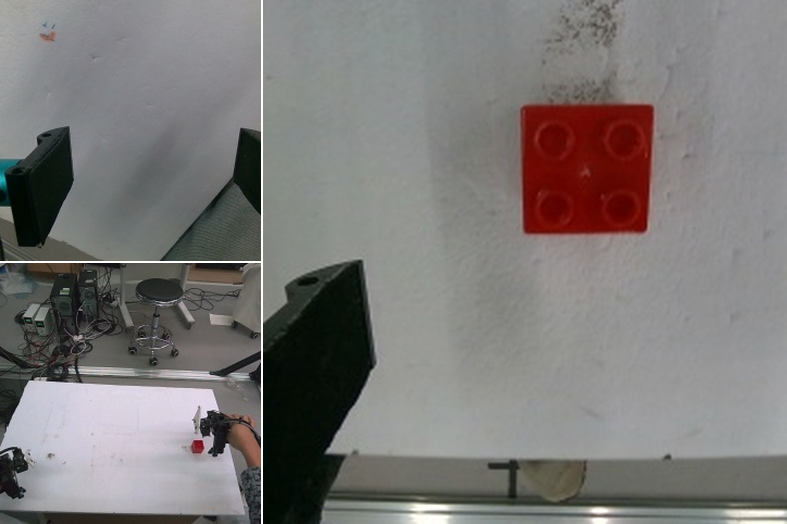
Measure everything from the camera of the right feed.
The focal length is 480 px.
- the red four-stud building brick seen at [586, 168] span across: 3 centimetres
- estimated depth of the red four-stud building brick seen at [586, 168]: 12 centimetres
